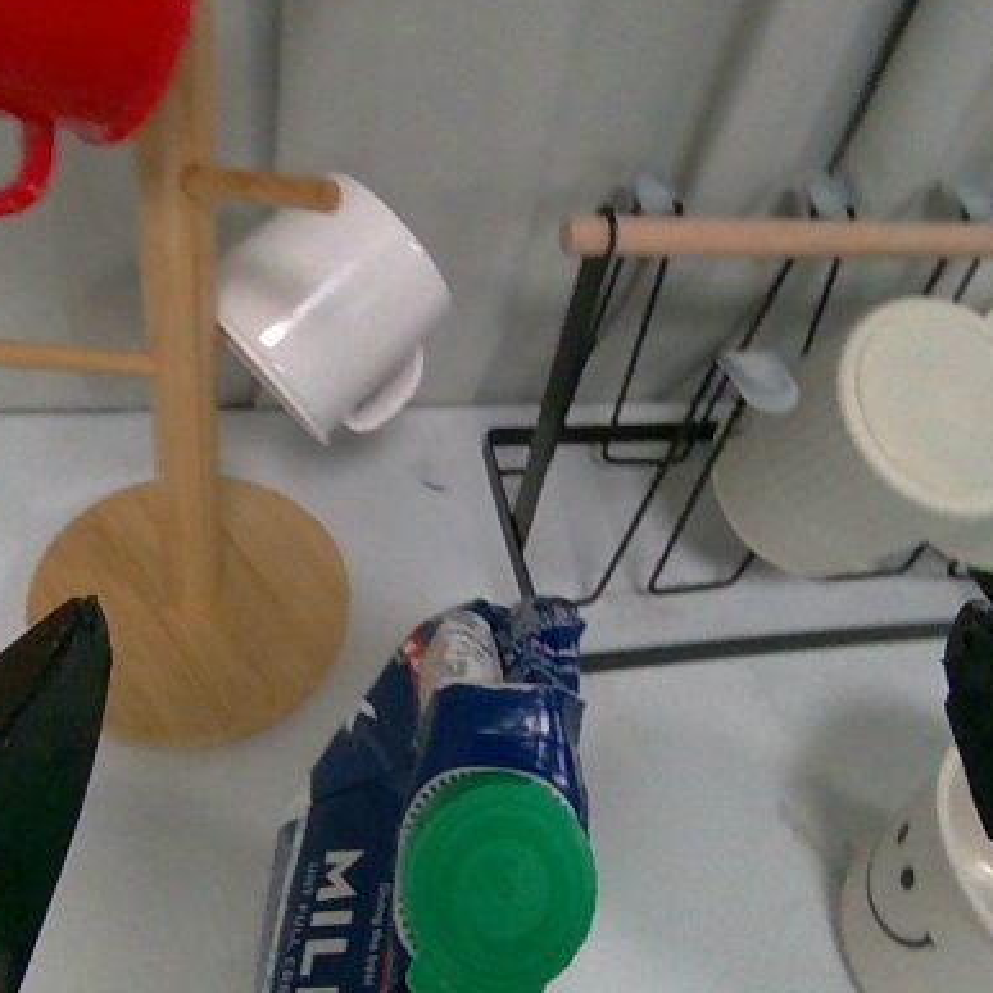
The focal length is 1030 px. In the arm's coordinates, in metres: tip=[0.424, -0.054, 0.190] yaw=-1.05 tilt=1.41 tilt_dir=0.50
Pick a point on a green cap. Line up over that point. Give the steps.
Green cap: at (499, 878)
Spot straight below the gripper: (408, 922)
Offset right in the picture ≈ 0.014 m
Offset up in the picture ≈ 0.006 m
Picture right, in the arm's axes = (cos(yaw), sin(yaw)) = (cos(-1.05), sin(-1.05)) = (0.498, -0.867)
Picture up, in the arm's axes = (-sin(yaw), cos(yaw)) = (0.867, 0.498)
Move = offset right * picture right + offset up * picture up = 0.014 * (0.498, -0.867) + 0.006 * (0.867, 0.498) = (0.012, -0.009) m
New position = tip + move = (0.424, -0.054) + (0.012, -0.009) = (0.436, -0.063) m
Length of the move = sqrt(0.012^2 + (-0.009)^2) = 0.015 m
Lined up before the move (within 0.02 m)? 0.015 < 0.02, so yes
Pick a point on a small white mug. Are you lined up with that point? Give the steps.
Small white mug: at (914, 434)
Spot straight below the gripper: (408, 922)
Offset right in the picture ≈ 0.164 m
Offset up in the picture ≈ 0.173 m
Picture right, in the arm's axes = (cos(yaw), sin(yaw)) = (cos(-1.05), sin(-1.05)) = (0.498, -0.867)
Picture up, in the arm's axes = (-sin(yaw), cos(yaw)) = (0.867, 0.498)
Move = offset right * picture right + offset up * picture up = 0.164 * (0.498, -0.867) + 0.173 * (0.867, 0.498) = (0.232, -0.056) m
New position = tip + move = (0.424, -0.054) + (0.232, -0.056) = (0.656, -0.110) m
Length of the move = sqrt(0.232^2 + (-0.056)^2) = 0.239 m
Lined up (within 0.02 m)? 0.239 >= 0.02, so no
